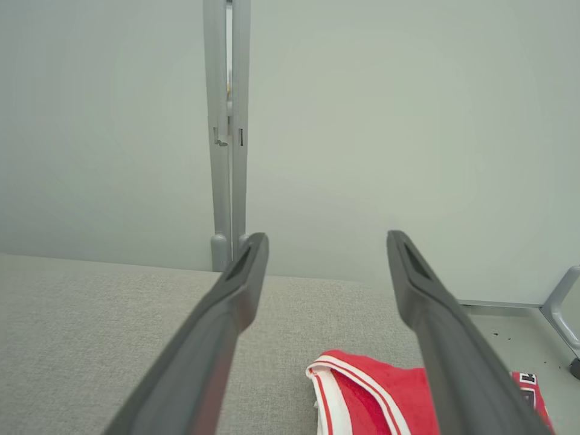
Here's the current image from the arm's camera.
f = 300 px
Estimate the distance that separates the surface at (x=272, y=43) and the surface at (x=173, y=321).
419 millimetres

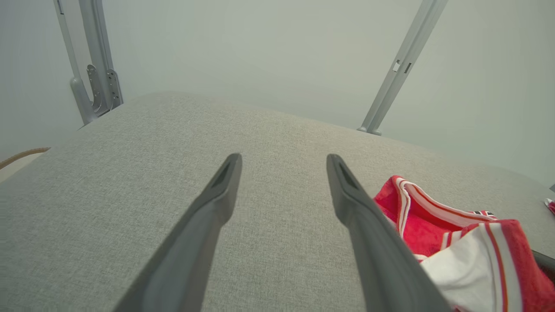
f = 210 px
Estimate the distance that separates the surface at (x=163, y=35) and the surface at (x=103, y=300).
705 millimetres

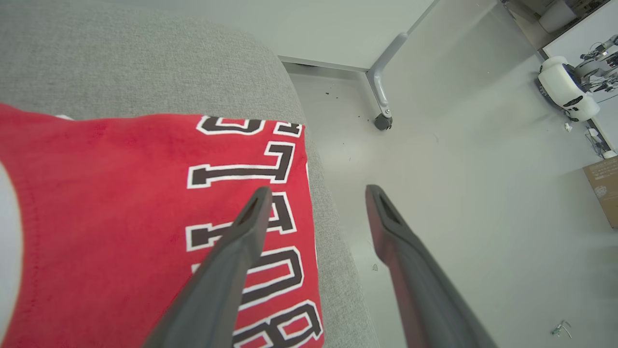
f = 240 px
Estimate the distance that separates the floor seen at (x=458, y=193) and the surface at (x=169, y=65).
1086 millimetres

